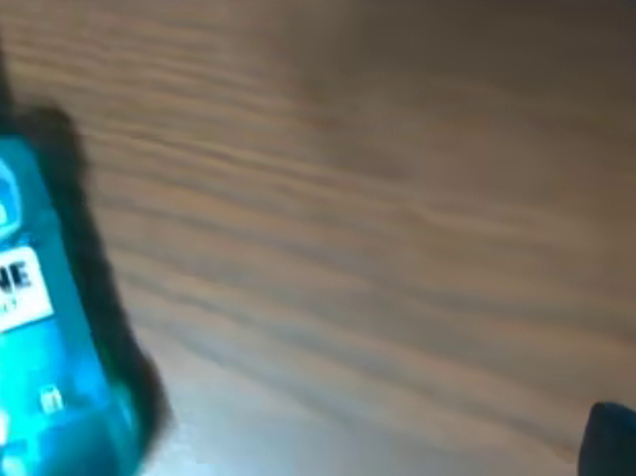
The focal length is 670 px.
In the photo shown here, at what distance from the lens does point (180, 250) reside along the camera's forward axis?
9.36 inches

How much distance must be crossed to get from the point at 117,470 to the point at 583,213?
181 mm

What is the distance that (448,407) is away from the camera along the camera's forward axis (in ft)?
0.784

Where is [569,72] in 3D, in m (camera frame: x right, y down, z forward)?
(0.083, -0.056, 0.236)

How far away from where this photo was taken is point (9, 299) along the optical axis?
0.674 feet

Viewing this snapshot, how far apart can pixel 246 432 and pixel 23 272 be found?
9.7 centimetres

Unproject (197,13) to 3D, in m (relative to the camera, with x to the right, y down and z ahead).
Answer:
(-0.044, -0.081, 0.235)

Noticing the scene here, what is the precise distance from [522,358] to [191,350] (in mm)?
115

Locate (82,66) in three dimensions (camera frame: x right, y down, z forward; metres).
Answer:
(-0.087, -0.064, 0.236)

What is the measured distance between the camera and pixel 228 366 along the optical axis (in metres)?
0.239

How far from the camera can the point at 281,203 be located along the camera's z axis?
237mm

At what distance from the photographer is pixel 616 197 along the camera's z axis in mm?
237

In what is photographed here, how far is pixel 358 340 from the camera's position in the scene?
0.238m

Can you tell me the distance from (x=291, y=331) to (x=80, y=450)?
8.3cm

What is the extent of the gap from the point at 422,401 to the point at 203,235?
0.317 feet

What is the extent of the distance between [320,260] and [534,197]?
75 millimetres

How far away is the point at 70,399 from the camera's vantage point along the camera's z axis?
0.697 ft

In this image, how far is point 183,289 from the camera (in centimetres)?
23.8
